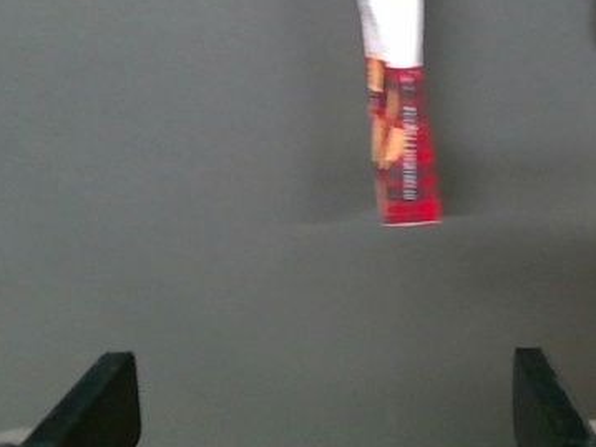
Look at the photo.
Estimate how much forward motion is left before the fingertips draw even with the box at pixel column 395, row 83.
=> 30.2cm more.
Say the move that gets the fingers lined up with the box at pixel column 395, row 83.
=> 3.3cm to the right and 4.9cm up.
